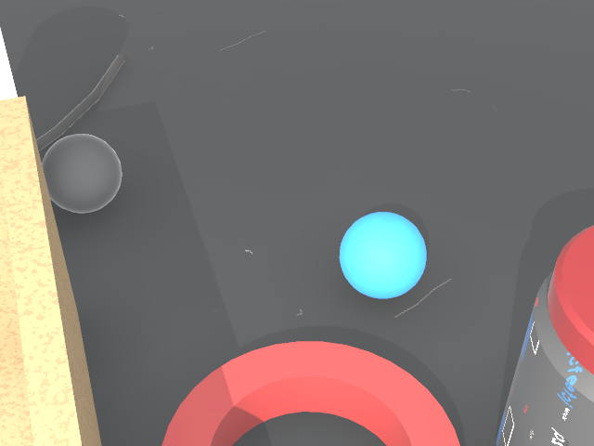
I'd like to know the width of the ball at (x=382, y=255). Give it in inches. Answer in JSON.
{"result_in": 1.5}
